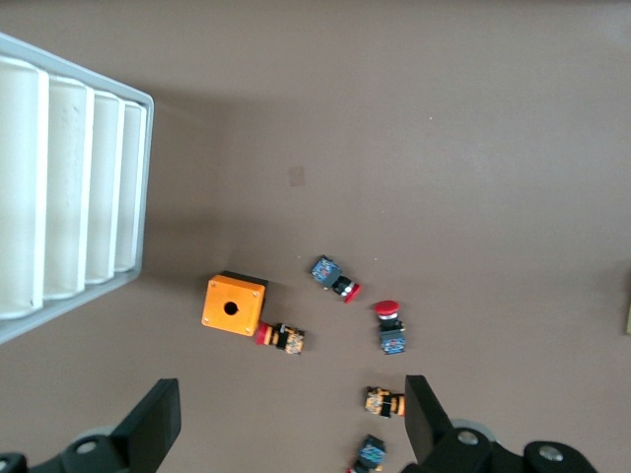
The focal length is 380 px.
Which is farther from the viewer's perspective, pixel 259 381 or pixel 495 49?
pixel 259 381

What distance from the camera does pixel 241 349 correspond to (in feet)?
2.089

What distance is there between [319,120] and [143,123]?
0.871 ft

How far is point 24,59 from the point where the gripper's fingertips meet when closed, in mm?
398

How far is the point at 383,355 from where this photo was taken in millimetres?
623

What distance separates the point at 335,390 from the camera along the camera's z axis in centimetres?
63.8

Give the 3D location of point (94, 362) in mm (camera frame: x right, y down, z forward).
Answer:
(-390, 211, 659)

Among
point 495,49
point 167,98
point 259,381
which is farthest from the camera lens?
point 259,381

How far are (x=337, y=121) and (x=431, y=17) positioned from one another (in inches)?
7.65

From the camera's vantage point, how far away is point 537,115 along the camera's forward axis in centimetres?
54.9

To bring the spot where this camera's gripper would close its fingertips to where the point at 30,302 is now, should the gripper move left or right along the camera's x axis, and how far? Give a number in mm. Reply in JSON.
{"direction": "left", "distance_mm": 300}

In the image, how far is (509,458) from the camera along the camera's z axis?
0.102m

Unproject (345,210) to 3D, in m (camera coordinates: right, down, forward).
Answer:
(0.041, -0.047, 0.590)

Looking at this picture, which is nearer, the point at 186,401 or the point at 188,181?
the point at 188,181

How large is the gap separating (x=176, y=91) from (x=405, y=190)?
0.379m

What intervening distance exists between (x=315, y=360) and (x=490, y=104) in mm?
477

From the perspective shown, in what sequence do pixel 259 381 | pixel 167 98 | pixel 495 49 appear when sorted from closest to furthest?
pixel 495 49 < pixel 167 98 < pixel 259 381

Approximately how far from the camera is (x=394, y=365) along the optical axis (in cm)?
62.4

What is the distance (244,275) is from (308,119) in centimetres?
26.3

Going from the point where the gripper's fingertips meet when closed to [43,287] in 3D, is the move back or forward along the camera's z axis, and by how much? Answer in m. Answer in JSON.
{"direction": "forward", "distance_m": 0.273}

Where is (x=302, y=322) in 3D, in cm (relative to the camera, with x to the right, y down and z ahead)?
(-2.7, 13.3, 62.3)

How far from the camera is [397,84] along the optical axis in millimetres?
555

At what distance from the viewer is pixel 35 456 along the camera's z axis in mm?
695

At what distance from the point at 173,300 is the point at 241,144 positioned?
279mm

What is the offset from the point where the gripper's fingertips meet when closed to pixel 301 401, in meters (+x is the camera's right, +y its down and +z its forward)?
(-0.019, 0.210, 0.481)

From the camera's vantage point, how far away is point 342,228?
0.594 meters
